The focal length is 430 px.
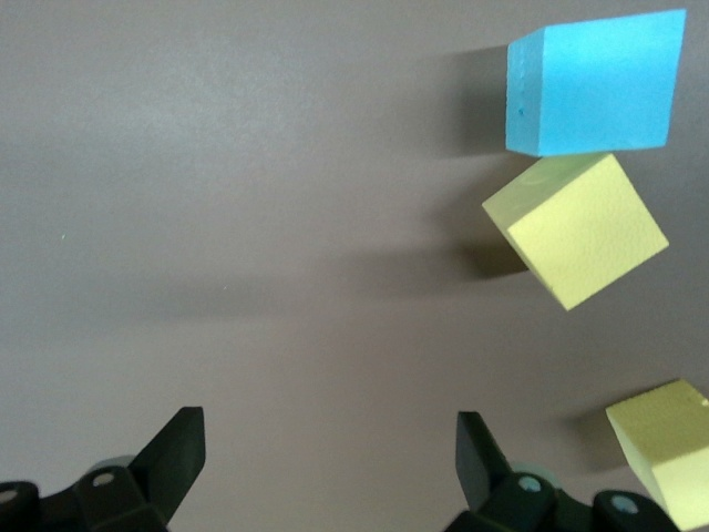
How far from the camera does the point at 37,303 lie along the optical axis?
0.321 m

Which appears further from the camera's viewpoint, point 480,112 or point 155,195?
point 155,195

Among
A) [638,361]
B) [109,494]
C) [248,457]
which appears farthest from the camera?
[248,457]

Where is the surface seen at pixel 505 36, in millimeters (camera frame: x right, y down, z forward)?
(86, -137, 248)

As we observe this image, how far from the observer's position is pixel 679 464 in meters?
0.272

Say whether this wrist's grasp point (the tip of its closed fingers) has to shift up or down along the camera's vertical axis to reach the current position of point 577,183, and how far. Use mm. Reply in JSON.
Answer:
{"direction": "up", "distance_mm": 106}

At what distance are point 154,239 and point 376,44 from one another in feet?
0.642

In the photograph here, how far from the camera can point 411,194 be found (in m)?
0.281

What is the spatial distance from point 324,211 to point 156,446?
19.2cm

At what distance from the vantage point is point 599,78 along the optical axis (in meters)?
0.196

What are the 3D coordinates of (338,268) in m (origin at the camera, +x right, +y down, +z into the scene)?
(-0.014, -0.001, 0.300)

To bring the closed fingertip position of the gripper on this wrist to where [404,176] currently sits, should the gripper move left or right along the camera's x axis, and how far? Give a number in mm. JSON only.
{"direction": "right", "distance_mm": 41}

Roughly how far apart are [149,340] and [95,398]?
3.02 inches

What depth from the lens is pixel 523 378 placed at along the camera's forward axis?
1.059ft

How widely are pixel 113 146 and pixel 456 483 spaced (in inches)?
14.41

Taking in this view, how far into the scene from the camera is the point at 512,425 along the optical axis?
337 mm

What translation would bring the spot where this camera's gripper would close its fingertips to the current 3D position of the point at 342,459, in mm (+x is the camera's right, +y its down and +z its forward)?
(-2, 95, 192)

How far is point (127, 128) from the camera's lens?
27.5 cm

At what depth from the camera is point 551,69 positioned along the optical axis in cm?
19.6

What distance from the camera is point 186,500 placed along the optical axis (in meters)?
0.380

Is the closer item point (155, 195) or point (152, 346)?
point (155, 195)

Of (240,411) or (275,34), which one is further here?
(240,411)

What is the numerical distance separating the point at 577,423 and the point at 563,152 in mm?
229

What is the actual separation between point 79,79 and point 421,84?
0.214 meters

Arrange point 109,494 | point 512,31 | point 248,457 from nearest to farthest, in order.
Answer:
point 109,494
point 512,31
point 248,457

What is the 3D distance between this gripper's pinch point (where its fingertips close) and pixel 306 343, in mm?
159

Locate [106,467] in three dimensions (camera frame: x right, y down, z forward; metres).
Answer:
(-0.065, 0.051, 0.109)
